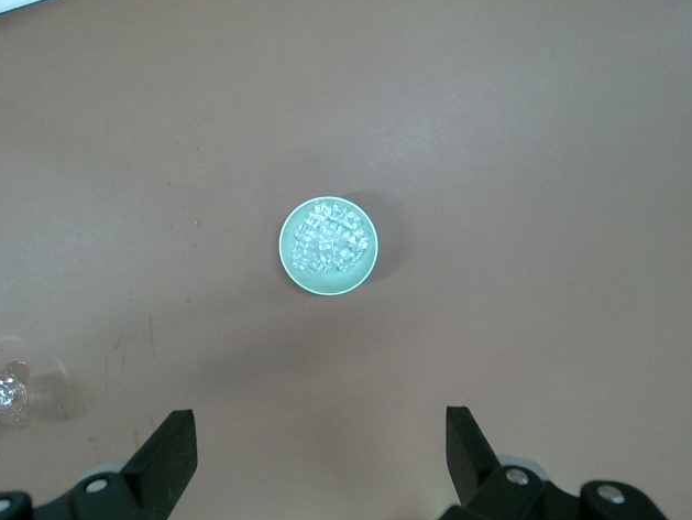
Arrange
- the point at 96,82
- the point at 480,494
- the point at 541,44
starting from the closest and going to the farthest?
the point at 480,494, the point at 541,44, the point at 96,82

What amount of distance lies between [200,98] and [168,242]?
216mm

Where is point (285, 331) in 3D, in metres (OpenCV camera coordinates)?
(-0.093, 0.109, 0.653)

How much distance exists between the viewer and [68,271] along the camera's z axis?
656 millimetres

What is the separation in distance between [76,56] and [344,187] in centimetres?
42.8

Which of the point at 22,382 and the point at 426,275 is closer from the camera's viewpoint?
the point at 426,275

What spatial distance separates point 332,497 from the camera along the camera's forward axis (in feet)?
2.28

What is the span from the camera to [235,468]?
69.4 cm

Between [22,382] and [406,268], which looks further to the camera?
[22,382]

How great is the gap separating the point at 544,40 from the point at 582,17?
0.187ft

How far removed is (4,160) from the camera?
0.64m

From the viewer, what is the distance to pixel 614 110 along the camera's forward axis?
1.910ft

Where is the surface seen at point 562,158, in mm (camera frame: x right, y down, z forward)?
(306, -144, 595)

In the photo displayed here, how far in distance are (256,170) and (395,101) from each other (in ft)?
0.72

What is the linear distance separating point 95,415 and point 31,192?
366mm

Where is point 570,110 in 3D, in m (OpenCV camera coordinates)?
(0.312, -0.207, 0.585)

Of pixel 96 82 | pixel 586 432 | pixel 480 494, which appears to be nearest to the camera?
pixel 480 494

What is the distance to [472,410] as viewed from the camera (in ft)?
2.16

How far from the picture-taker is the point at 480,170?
604 millimetres

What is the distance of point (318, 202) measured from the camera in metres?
0.58

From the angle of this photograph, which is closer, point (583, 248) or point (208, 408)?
point (583, 248)

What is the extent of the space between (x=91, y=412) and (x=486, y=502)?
2.522 feet

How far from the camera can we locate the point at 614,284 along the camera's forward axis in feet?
2.03
